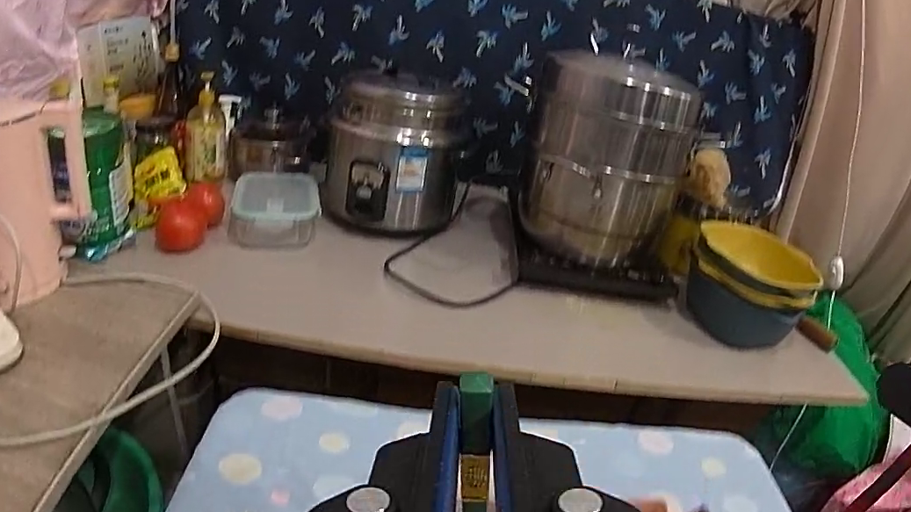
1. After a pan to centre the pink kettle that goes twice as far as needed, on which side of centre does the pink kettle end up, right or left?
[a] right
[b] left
a
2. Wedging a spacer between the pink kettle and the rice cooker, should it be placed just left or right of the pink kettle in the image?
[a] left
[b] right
b
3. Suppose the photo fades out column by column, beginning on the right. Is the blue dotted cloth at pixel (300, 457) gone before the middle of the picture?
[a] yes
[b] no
b
